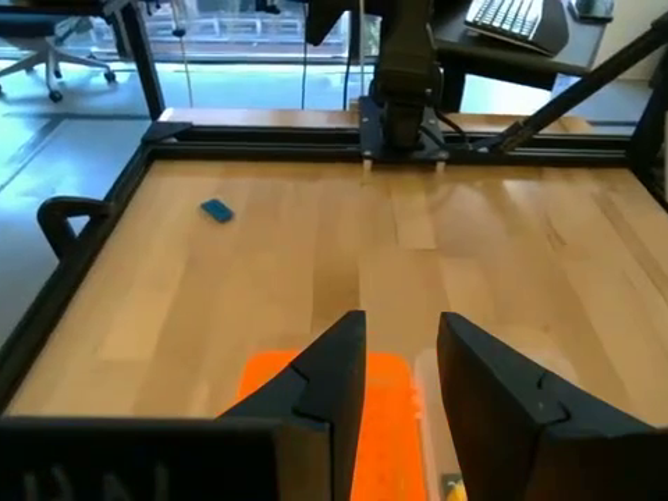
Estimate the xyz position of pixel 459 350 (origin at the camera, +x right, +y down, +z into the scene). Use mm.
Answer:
(24, 19, 83)

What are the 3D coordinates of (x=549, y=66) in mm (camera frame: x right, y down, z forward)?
(412, -353, 835)

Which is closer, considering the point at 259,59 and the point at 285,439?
the point at 285,439

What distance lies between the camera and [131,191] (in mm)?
598

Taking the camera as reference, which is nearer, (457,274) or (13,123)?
(457,274)

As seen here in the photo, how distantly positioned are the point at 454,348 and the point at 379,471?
28.1 centimetres

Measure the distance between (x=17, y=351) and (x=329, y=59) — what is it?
3.145 metres

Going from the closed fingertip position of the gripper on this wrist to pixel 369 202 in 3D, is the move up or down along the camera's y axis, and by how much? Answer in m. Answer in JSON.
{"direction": "up", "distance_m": 0.083}

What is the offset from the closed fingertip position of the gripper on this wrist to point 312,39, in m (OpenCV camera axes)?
(-0.033, -0.187, 0.249)

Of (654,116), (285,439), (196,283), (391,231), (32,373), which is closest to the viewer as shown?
(285,439)

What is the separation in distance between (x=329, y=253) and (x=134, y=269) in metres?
0.211

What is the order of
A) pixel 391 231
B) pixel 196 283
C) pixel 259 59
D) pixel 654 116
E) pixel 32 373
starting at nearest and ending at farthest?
1. pixel 32 373
2. pixel 196 283
3. pixel 391 231
4. pixel 654 116
5. pixel 259 59

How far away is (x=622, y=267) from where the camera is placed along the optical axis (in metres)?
0.497

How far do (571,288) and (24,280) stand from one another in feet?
6.154

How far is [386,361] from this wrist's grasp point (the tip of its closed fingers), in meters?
0.285

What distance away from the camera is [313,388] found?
67mm

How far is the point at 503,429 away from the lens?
0.065 m

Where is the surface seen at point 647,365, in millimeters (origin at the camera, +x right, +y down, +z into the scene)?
(294, 108, 399)

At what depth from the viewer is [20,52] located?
335.5 cm

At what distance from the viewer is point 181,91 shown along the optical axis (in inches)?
109.04

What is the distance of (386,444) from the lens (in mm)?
342

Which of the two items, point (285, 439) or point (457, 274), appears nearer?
point (285, 439)

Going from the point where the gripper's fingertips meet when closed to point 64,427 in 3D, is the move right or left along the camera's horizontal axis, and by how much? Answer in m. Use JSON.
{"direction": "left", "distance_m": 0.038}

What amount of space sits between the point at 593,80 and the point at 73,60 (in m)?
3.451

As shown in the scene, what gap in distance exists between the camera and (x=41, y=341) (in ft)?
1.378

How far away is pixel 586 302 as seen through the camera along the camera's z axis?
1.503 feet

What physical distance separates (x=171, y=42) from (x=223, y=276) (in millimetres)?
3099
